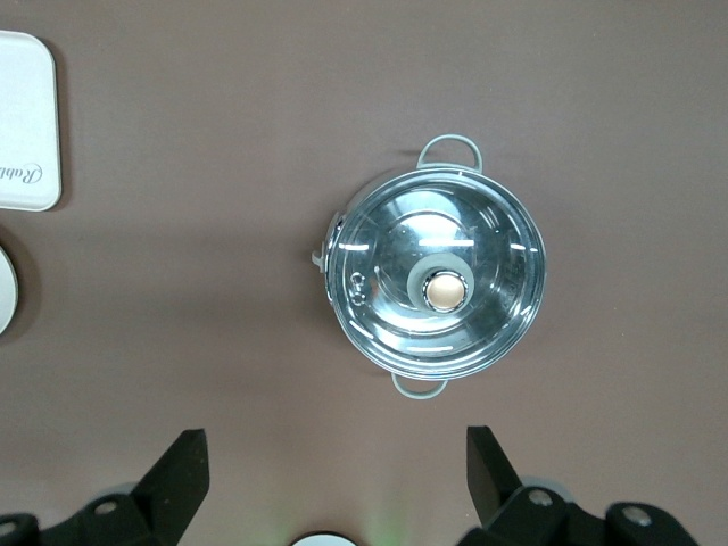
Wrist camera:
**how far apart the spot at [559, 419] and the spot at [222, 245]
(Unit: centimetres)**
56.2 centimetres.

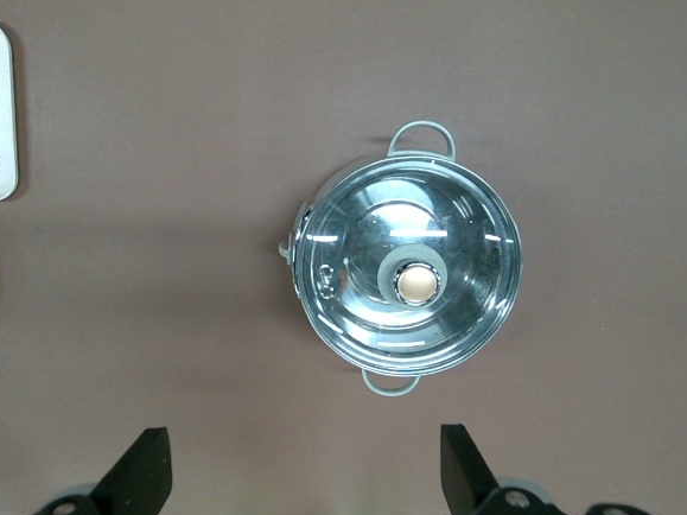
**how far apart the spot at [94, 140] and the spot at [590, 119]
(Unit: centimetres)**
63.5 centimetres.

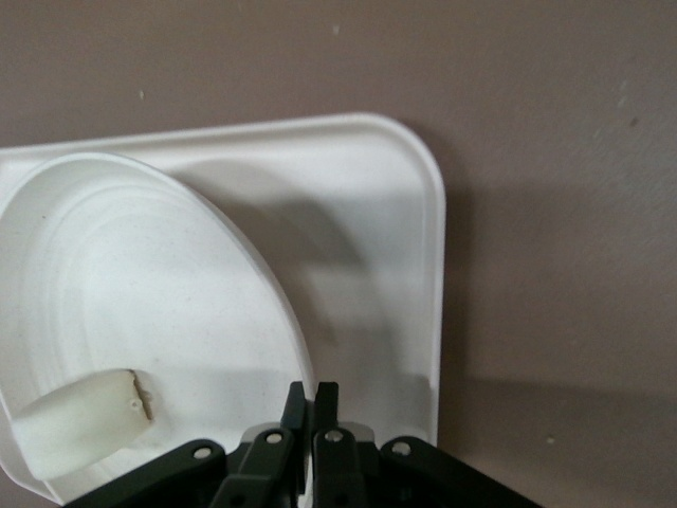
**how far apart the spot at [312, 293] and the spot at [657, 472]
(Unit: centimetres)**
13.5 centimetres.

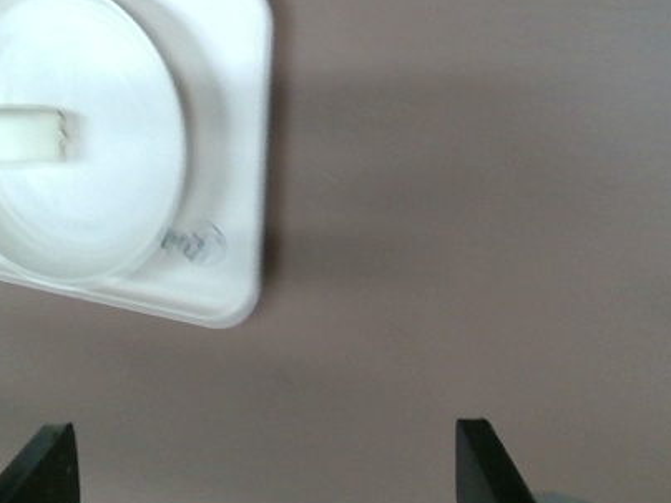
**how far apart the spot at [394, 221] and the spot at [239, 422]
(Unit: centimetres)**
18.1 centimetres.

